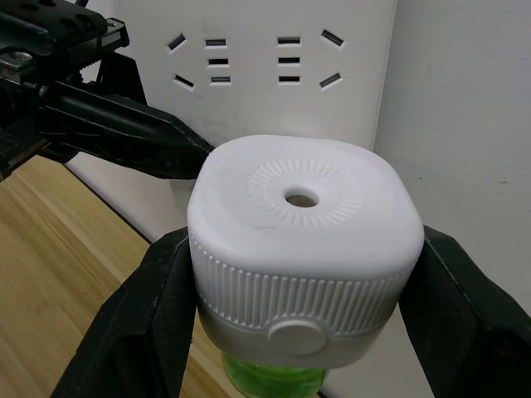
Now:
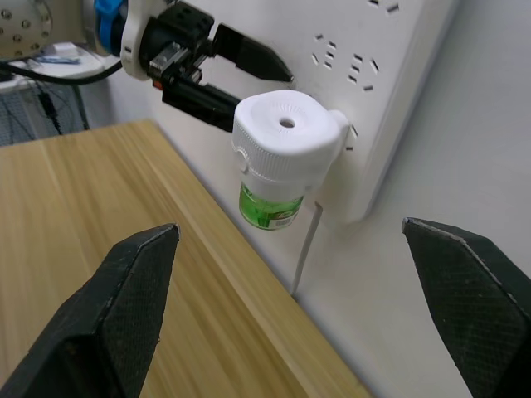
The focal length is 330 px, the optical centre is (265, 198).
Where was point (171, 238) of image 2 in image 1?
on the gripper
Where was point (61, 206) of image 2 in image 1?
out of view
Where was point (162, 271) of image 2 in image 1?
on the gripper
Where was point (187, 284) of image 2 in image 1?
hidden
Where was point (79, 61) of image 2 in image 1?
out of view
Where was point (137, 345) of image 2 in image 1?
on the gripper
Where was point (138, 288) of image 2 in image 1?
on the gripper
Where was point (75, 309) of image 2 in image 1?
on the gripper
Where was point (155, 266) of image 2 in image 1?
on the gripper
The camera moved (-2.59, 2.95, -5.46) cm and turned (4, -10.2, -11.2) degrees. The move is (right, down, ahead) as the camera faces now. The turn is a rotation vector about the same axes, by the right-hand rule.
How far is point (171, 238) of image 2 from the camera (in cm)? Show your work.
Same point in image 1: it moves with the camera, so can't triangulate
Depth by eye ≈ 9.6 cm
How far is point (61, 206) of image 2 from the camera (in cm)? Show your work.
Same point in image 1: out of view, so can't triangulate
Depth by eye ≈ 45.5 cm
